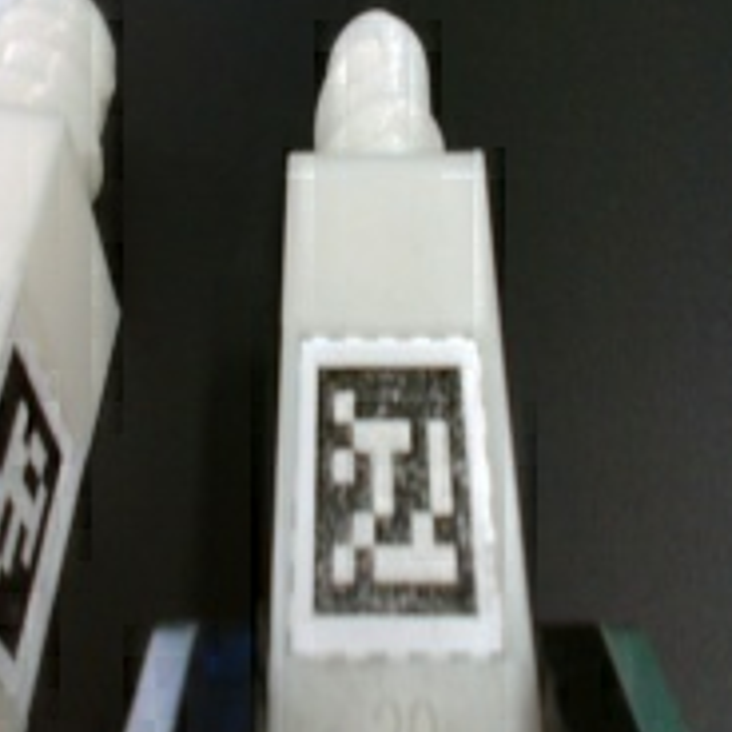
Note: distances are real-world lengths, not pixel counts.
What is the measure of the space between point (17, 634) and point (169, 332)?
1.59 inches

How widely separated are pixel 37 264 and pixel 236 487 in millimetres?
37

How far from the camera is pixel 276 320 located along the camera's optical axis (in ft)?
0.396

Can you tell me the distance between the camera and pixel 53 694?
0.096m

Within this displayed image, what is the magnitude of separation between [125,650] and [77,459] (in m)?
0.020

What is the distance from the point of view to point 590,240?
0.429 ft

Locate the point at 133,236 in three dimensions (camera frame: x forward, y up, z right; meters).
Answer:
(0.126, 0.015, -0.047)

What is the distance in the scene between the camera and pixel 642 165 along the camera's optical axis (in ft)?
0.453

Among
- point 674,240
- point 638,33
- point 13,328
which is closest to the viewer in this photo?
point 13,328

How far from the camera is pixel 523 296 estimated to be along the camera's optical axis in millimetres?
125

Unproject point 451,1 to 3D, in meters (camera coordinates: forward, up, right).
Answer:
(0.154, 0.051, 0.021)

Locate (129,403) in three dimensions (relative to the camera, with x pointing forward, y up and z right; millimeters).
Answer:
(113, -4, -43)

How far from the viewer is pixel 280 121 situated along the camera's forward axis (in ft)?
0.453

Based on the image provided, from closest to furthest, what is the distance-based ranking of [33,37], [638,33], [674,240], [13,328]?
1. [13,328]
2. [33,37]
3. [674,240]
4. [638,33]

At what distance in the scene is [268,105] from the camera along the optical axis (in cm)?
14.0

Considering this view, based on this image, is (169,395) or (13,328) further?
(169,395)

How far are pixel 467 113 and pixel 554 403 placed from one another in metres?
0.045

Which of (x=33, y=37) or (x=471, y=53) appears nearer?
(x=33, y=37)

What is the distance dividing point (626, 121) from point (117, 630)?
12.0 centimetres

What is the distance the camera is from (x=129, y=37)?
14.5cm

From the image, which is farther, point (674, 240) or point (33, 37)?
point (674, 240)

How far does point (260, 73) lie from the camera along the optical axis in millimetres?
143

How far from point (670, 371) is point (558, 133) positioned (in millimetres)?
39
